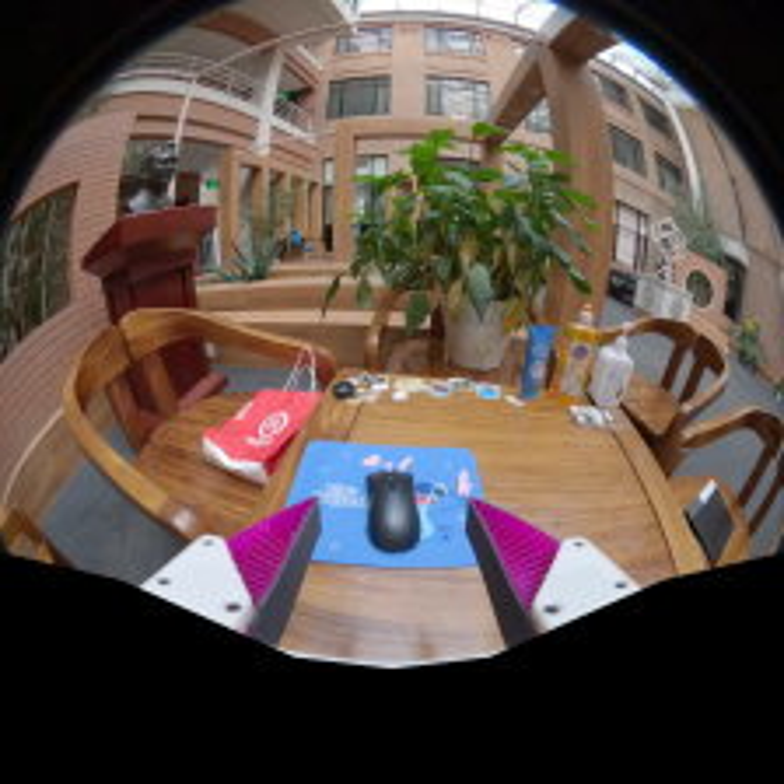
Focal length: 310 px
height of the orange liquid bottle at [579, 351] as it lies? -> 171mm.
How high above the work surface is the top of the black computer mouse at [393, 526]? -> 44mm.
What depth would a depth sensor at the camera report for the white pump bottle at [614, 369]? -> 536mm.
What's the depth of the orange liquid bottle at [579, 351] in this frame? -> 535mm.
